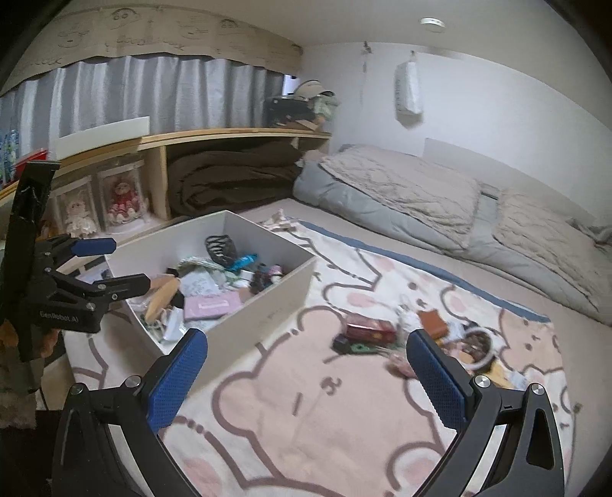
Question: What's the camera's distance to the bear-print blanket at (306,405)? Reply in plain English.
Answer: I'd estimate 28cm.

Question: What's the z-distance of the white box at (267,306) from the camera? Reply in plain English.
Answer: About 34cm from the camera.

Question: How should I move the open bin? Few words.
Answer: Keep it level, support both sides

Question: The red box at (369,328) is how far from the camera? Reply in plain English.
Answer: The camera is 37cm from the red box at (369,328).

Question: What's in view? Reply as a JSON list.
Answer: ["robot grippers", "open bin of small items", "pile of small items", "printed blanket", "bed", "pillows", "curtains", "wooden shelf", "two dolls in clear cases", "hanging white bag"]

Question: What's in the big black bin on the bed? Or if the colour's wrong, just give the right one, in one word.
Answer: White

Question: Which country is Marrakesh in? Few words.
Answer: It's in Morocco

